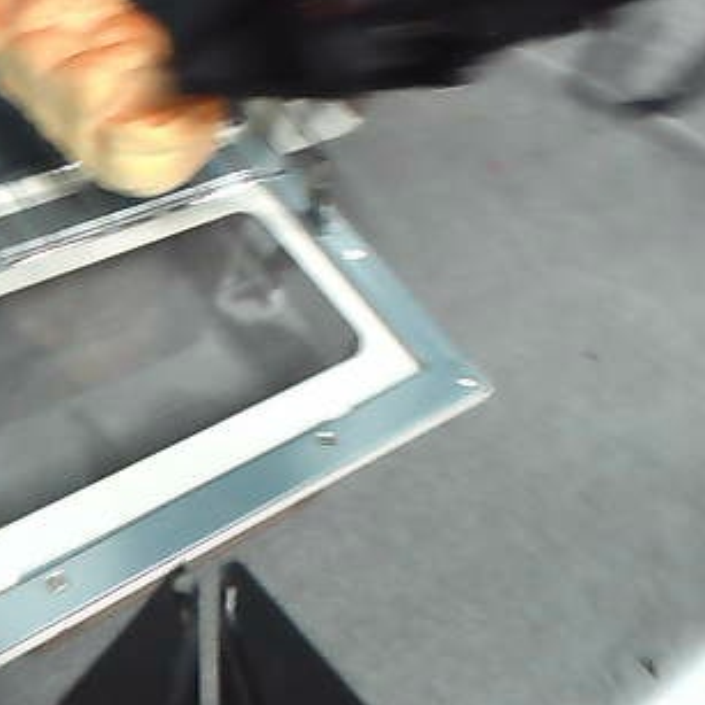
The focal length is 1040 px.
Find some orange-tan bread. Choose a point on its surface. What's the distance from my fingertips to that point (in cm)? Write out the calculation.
Where the fingertips would meet: at (218, 596), depth ≈ 12.3 cm
Orange-tan bread: at (79, 58), depth ≈ 37.4 cm
Forward = object depth - fingertip depth = 37.4 - 12.3 = 25.1 cm
Right of the fingertips ≈ -4.8 cm
Down from the fingertips ≈ -13.3 cm
Total distance = sqrt(forward^2 + right^2 + down^2) = sqrt(25.1^2 + (-4.8)^2 + (-13.3)^2) = 28.8 cm
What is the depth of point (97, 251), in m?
0.457
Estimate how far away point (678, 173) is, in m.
0.644
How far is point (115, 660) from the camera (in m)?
0.095
